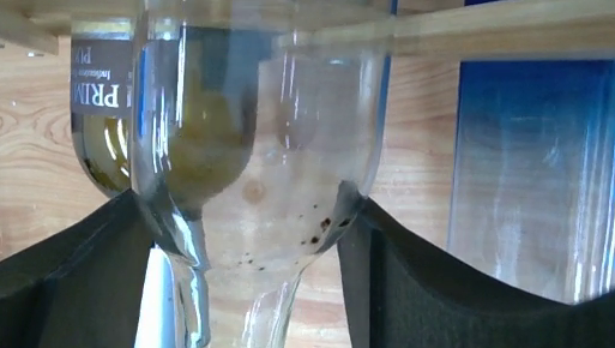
Prompt: Work out how far the spot at pixel (x=468, y=41) is from the camera's viewpoint. Roughly is fine.
Response: Approximately 0.10 meters.

Prompt: Checking: how far is the spot at pixel (x=74, y=111) from the spot at pixel (x=319, y=101)? Roughly is fine.
Response: Approximately 0.12 meters.

Prompt: distance camera the spot at pixel (x=597, y=229)
Roughly is fine.
Response: Approximately 0.17 meters.

Prompt: Estimate the true distance between the spot at pixel (x=174, y=7) and the spot at pixel (x=559, y=277). Roughly is fine.
Response: Approximately 0.15 meters.

Prompt: The spot at pixel (x=559, y=277) farther than the spot at pixel (x=174, y=7) by? Roughly is fine.
Response: Approximately 0.08 meters.

Prompt: i need the depth for the spot at pixel (x=319, y=101)
Roughly is fine.
Response: Approximately 0.10 meters.

